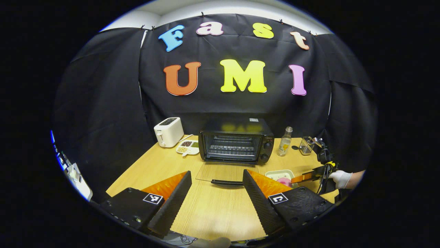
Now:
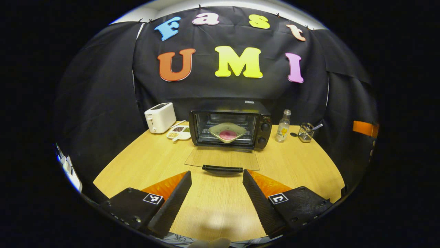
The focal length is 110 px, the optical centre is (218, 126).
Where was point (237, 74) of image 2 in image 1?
[242, 89]
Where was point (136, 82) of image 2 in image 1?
[143, 94]
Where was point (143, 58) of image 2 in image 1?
[148, 70]
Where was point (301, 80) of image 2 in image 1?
[304, 93]
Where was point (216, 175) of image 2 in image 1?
[223, 187]
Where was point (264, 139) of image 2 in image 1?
[266, 155]
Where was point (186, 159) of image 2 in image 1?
[197, 174]
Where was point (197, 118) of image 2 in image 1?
[205, 138]
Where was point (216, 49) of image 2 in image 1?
[221, 62]
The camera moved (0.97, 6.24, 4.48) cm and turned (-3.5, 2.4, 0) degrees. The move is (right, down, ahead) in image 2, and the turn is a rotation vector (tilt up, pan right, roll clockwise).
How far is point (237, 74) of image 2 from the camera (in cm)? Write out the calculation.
In image 1: (242, 89)
Lens distortion: too large to triangulate
Depth by eye ~ 68.4 cm
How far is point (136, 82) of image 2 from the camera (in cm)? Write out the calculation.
In image 1: (143, 94)
Lens distortion: too large to triangulate
Depth by eye ~ 64.9 cm
